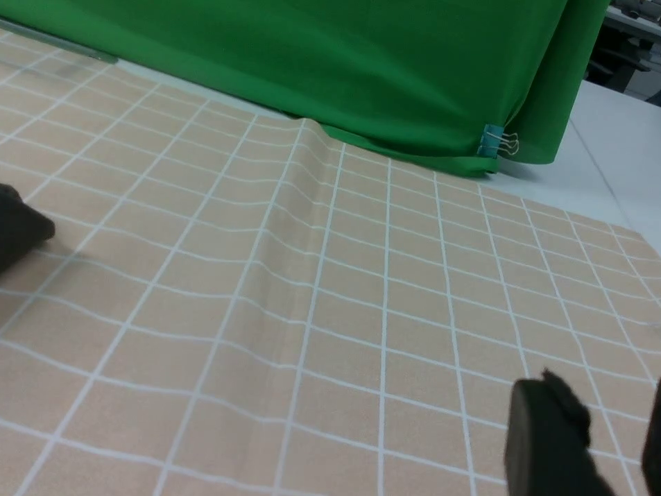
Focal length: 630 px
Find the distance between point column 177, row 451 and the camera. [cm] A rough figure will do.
27 cm.
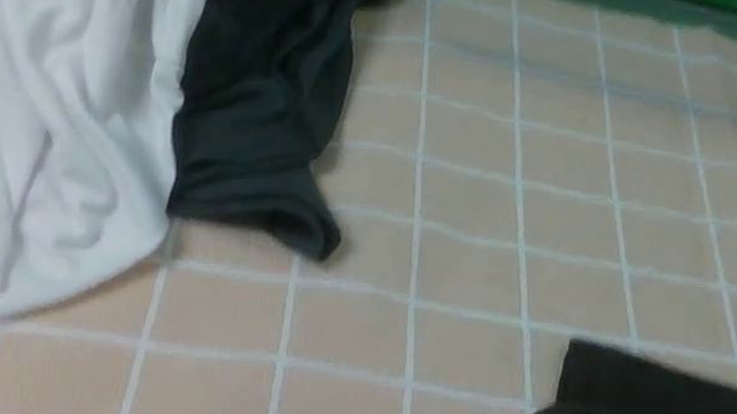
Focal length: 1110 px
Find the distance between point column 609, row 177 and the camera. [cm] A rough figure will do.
52 cm.
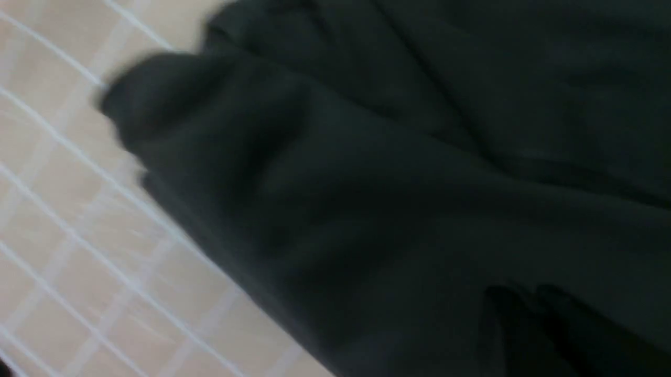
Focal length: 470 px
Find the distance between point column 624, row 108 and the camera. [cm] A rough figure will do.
20 cm.
